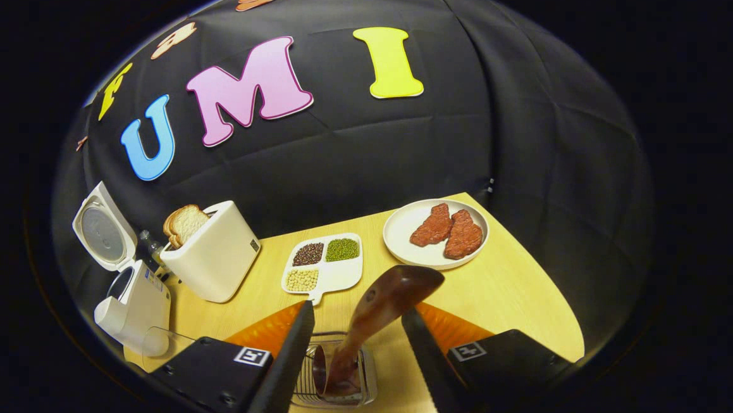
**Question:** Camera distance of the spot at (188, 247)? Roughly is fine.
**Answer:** About 25 centimetres.

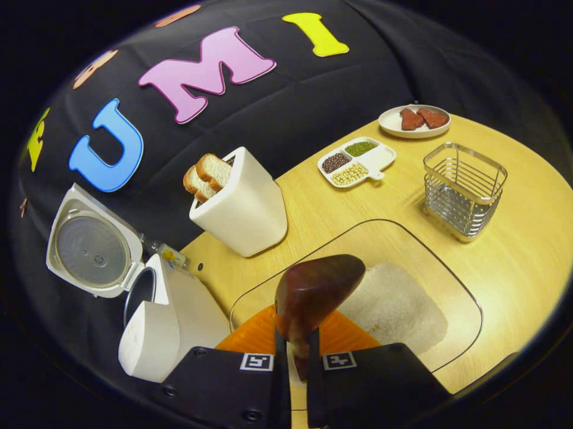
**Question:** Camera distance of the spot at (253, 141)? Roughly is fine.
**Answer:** About 55 centimetres.

